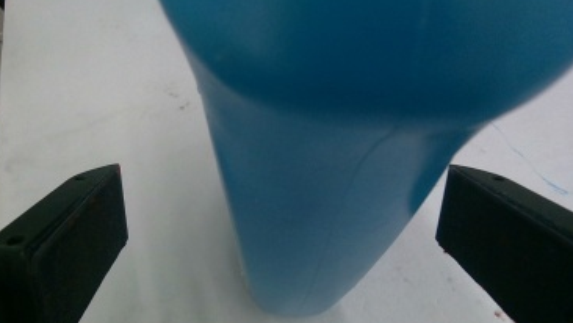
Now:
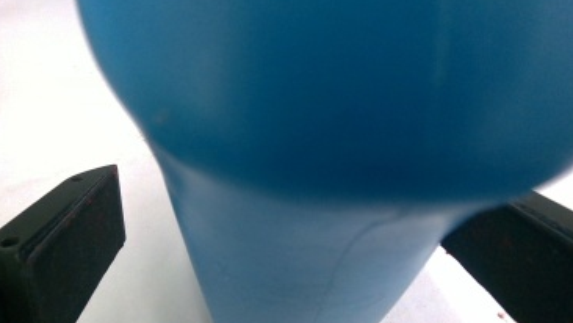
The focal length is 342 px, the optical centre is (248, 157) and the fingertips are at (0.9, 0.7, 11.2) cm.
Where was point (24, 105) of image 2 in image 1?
[55, 59]
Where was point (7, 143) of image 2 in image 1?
[43, 95]
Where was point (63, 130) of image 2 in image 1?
[92, 83]
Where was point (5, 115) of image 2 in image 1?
[39, 68]
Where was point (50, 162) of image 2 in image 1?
[83, 113]
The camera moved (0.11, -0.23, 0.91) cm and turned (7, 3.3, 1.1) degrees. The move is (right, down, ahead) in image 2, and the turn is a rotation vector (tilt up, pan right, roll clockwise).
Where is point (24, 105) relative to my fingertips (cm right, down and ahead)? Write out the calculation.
Match in image 1: (55, 59)
Lens distortion: small
Corrected for the turn = (55, 59) rotated by (-7, -3.3, -1.1) degrees = (32, 104)
Parallax in x = 32 - 24 = 8 px, too small to triangulate
Depth by eye ≈ 24.3 cm
Right of the camera ≈ -16.1 cm
Down from the camera ≈ -3.7 cm
From the fingertips = (right, down, depth) - fingertips = (-16.1, -3.7, 24.3) - (0.9, 0.7, 11.2) = (-17.0, -4.4, 13.1) cm
Between the fingers? no
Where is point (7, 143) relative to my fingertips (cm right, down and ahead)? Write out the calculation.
Match in image 1: (43, 95)
Lens distortion: small, but there's too little parallax to triangulate reliably
Depth by eye ≈ 22.3 cm
Right of the camera ≈ -15.9 cm
Down from the camera ≈ -0.9 cm
From the fingertips = (right, down, depth) - fingertips = (-15.9, -0.9, 22.3) - (0.9, 0.7, 11.2) = (-16.8, -1.6, 11.1) cm
Between the fingers? no
